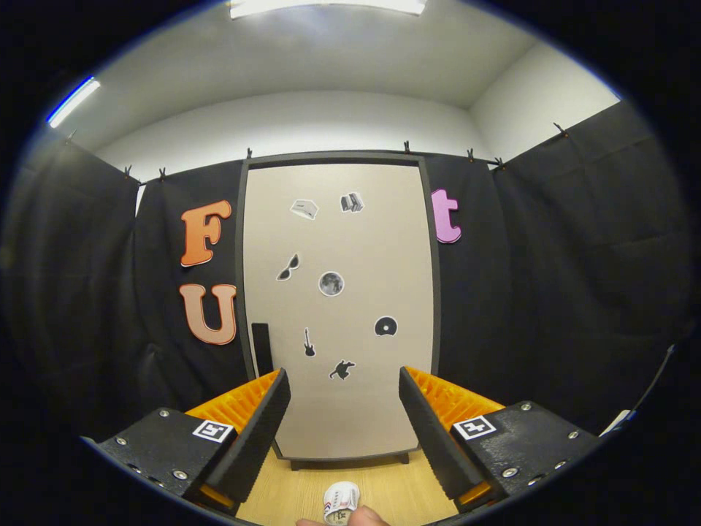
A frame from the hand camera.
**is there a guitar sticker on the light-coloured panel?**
yes, there's a guitar sticker

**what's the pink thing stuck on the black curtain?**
it's a cutout of the letter t.

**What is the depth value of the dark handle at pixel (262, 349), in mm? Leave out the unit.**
372

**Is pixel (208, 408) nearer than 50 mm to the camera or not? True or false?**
false

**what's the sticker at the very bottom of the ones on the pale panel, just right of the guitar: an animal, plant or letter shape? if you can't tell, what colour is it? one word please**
black

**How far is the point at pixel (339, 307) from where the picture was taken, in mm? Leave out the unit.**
415

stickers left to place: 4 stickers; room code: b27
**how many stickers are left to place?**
there are 4 stickers left to place.

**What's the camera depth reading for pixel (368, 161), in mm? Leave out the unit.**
455

